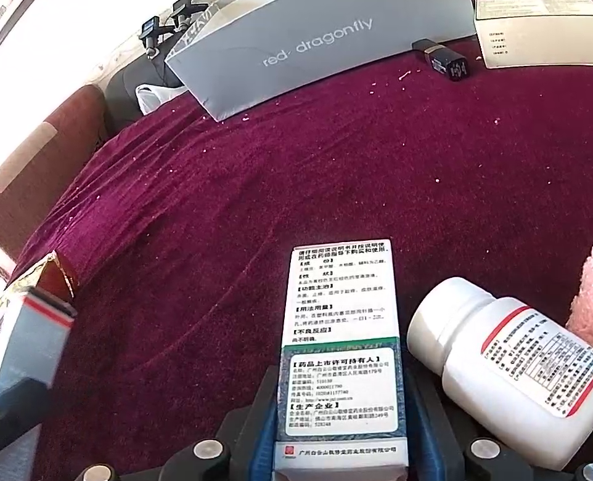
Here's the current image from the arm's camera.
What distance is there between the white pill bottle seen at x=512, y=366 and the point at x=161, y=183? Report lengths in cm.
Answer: ~35.9 centimetres
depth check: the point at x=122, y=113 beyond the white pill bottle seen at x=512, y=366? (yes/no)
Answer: Yes
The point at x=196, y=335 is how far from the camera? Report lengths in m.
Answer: ~0.189 metres
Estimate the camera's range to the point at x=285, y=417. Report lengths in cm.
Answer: ~9.0 centimetres
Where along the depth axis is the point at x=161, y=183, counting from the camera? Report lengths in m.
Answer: ~0.368 metres
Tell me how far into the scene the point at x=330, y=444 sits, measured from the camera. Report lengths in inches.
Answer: ~3.2 inches
